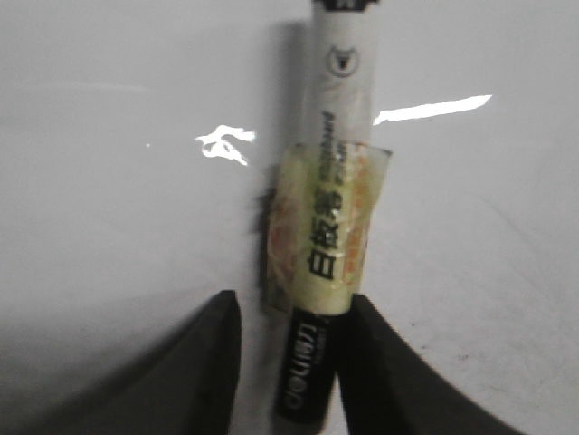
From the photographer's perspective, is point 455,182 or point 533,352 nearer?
point 455,182

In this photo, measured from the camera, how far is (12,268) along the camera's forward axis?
101 millimetres

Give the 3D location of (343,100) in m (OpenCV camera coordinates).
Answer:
(0.011, -0.020, 0.089)

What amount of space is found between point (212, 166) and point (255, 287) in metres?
0.04

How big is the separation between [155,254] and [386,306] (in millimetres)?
71

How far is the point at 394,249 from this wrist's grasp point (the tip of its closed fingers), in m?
0.04

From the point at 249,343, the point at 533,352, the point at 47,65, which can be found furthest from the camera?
the point at 533,352

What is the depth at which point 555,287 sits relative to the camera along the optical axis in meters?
0.16

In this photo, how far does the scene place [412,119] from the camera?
12.5cm

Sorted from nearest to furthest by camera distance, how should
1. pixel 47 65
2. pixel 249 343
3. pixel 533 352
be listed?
pixel 47 65 < pixel 249 343 < pixel 533 352

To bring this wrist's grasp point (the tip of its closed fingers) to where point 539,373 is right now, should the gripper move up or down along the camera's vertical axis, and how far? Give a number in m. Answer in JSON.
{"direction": "down", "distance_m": 0.031}

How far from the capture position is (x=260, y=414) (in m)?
0.13

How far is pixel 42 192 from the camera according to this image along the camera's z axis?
0.10 metres

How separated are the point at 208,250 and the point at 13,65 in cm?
5.9

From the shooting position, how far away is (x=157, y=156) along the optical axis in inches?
4.15

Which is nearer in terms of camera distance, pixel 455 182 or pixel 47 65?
pixel 47 65

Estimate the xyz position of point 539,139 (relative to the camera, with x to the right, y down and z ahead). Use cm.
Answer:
(7.8, -1.9, 14.1)

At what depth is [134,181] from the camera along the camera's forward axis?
0.345 ft

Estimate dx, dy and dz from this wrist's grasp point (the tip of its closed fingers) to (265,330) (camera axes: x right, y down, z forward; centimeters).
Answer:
(-0.6, 0.3, 0.7)

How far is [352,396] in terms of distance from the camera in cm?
9.9

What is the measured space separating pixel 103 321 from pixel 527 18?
14.2 centimetres

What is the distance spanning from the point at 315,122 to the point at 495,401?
0.431 ft

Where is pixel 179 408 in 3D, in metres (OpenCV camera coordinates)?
(-0.016, 0.031, 0.066)

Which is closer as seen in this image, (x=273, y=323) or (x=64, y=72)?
(x=64, y=72)

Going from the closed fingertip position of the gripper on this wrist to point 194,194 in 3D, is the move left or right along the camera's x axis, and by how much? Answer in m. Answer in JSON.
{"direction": "left", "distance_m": 0.023}

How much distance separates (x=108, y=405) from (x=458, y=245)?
109 millimetres

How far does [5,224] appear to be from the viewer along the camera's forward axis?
3.87 inches
